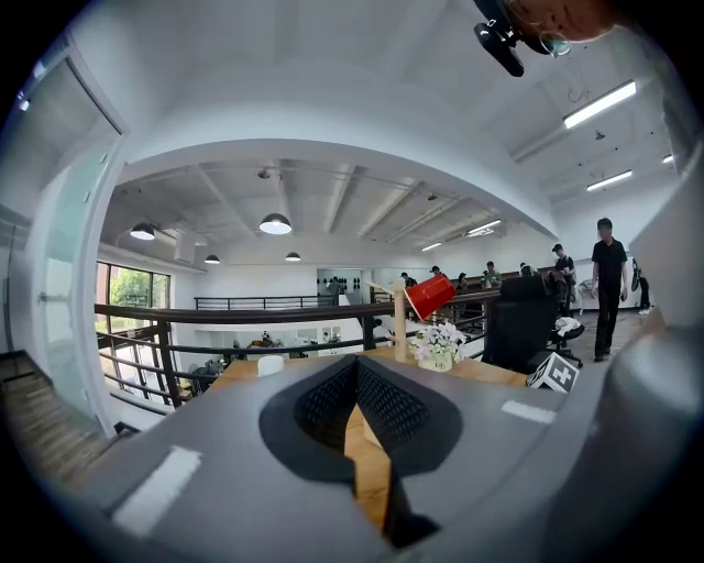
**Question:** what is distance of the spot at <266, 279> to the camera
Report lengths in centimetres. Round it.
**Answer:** ~593 centimetres

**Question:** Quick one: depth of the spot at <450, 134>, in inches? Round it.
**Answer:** ~57 inches

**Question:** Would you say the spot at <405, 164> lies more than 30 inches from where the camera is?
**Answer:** Yes

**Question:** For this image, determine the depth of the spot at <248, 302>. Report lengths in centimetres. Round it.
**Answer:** ~571 centimetres

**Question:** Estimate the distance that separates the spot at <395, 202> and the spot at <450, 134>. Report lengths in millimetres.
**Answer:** ~2768 millimetres

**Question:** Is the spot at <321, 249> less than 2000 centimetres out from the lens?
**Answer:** Yes

